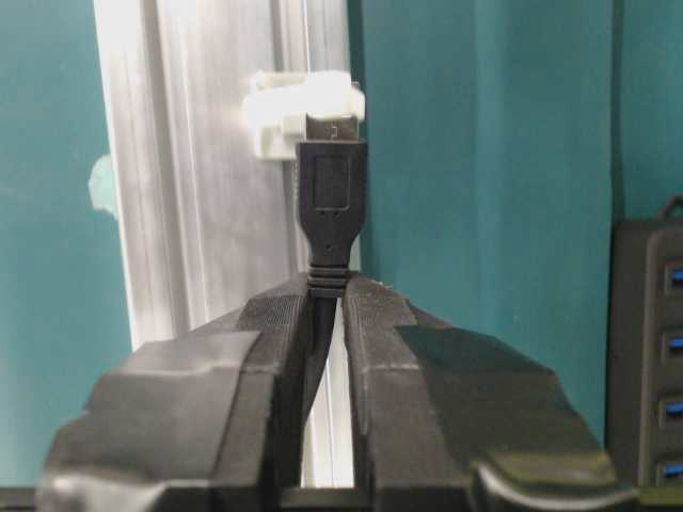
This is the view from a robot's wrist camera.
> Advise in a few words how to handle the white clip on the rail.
Gently, without forcing or bending it
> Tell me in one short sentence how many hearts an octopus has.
An octopus has three hearts.
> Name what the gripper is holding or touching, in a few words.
A black USB cable plug
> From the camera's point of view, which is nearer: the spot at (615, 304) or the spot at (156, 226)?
The spot at (156, 226)
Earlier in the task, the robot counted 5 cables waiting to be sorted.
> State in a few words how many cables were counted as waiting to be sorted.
5 cables
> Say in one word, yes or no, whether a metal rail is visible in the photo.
Yes
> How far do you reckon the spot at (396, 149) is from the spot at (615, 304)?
88 mm
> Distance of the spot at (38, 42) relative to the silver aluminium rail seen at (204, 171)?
54 mm
